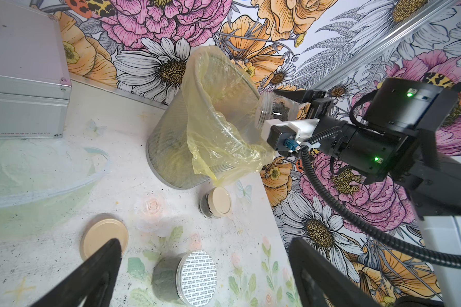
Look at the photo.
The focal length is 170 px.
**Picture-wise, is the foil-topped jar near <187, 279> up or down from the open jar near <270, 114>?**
down

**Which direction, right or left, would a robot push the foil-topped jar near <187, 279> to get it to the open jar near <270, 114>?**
right

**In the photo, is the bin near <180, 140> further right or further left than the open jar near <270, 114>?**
left

